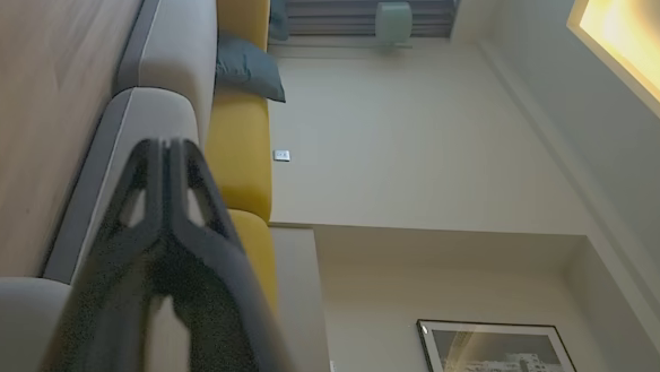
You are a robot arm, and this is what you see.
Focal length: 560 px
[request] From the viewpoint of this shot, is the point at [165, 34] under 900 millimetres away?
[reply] no
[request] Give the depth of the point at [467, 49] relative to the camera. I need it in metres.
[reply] 3.994 metres from the camera.
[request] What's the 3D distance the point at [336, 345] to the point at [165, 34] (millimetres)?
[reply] They're about 1521 millimetres apart.
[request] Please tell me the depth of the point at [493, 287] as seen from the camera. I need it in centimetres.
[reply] 297.1 centimetres from the camera.
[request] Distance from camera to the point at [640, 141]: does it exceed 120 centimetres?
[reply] yes
